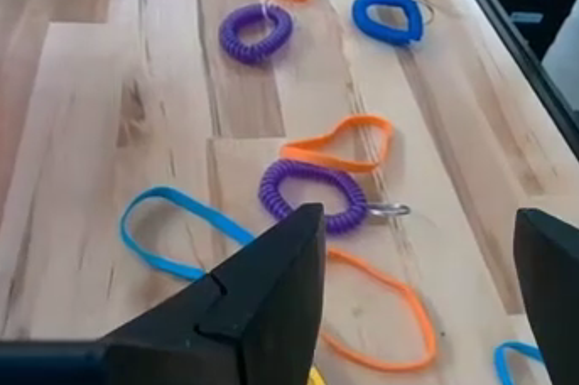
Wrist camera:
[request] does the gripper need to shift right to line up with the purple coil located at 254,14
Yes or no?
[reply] no
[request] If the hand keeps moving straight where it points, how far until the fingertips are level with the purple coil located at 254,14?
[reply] 0.283 meters forward.
